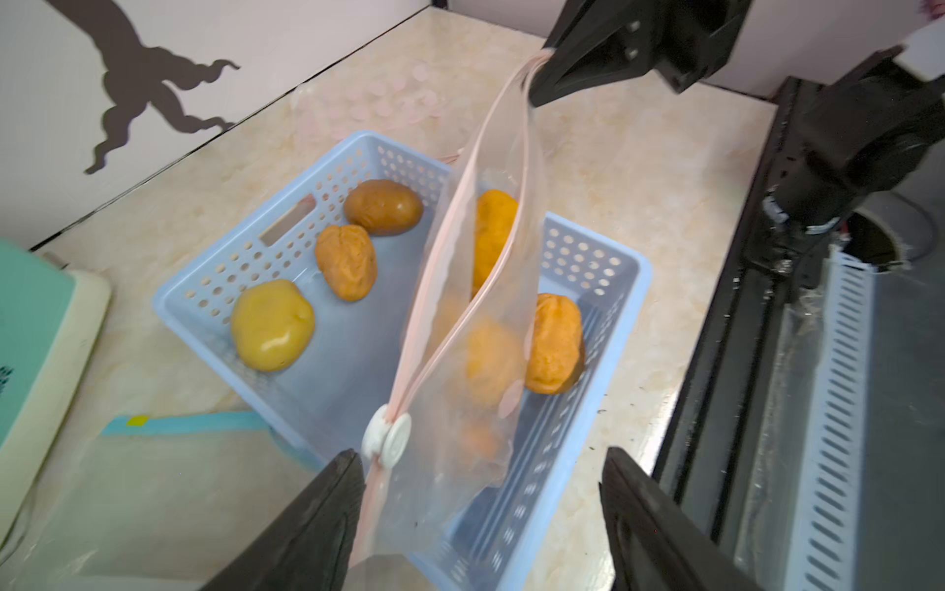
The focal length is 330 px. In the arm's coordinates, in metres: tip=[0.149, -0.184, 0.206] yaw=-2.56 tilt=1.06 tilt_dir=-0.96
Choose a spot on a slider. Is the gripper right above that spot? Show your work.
Slider: at (387, 446)
Spot straight below the gripper: (490, 501)
Offset right in the image ≈ -0.029 m
Offset up in the image ≈ 0.007 m
Image right, in the arm's axes = (cos(yaw), sin(yaw)) = (cos(-2.56), sin(-2.56)) = (-0.836, -0.549)
Image up, in the arm's axes = (-sin(yaw), cos(yaw)) = (0.549, -0.836)
Move = offset right * image right + offset up * image up = -0.029 * (-0.836, -0.549) + 0.007 * (0.549, -0.836) = (0.028, 0.010) m
New position = tip + move = (0.149, -0.184) + (0.028, 0.010) = (0.177, -0.174) m
Distance to move = sqrt(0.028^2 + 0.010^2) = 0.030 m
Lined up (within 0.02 m)? 0.030 >= 0.02, so no
